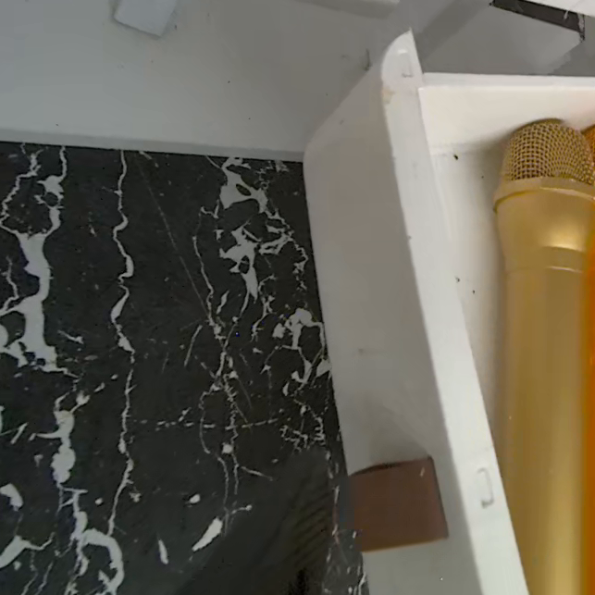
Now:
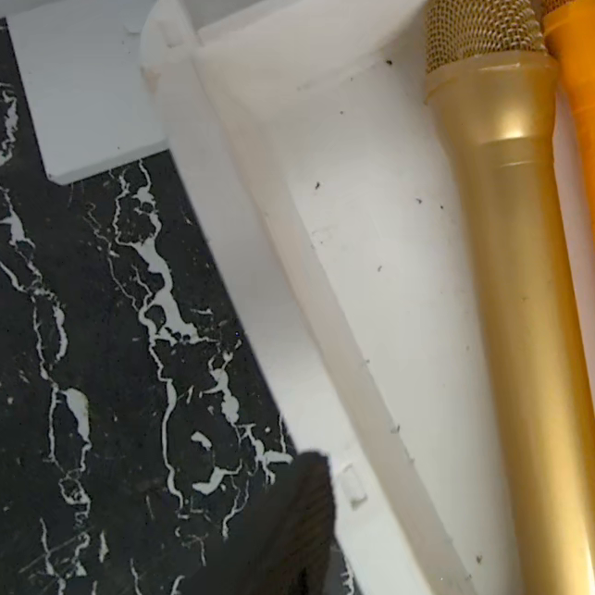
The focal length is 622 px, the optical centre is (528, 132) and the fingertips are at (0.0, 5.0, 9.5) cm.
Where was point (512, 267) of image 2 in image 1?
[549, 355]
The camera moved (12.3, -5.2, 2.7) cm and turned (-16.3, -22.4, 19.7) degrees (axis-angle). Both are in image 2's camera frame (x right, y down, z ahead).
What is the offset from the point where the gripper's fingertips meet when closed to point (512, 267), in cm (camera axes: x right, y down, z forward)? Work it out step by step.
In image 1: (549, 355)
Lens distortion: small
Without the rotation = (549, 355) rotated by (16.3, 22.4, -19.7) degrees = (848, 120)
Parallax in x = 848 - 512 = 336 px
Pixels from centre = 848 - 528 = 320 px
Depth = (focal length · move right - pixels from centre · move ahead) / parallax = (622 · 12.3 - 320 · 2.7) / 336 = (7650.6 - 864) / 336 = 6786.6 / 336 = 20.2 cm
Right of the camera ≈ -0.5 cm
Down from the camera ≈ 4.1 cm
From the fingertips = (right, down, depth) - fingertips = (-0.5, 4.1, 20.2) - (0.0, 5.0, 9.5) = (-0.5, -0.9, 10.7) cm
Is that point where the fingertips would close? no
